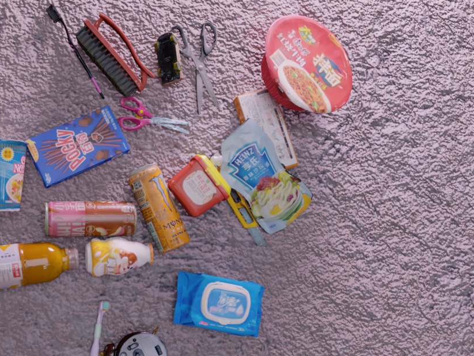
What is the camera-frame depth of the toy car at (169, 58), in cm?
93.9
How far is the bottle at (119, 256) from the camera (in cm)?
86.2
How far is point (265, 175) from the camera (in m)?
0.905
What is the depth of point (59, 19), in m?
0.912
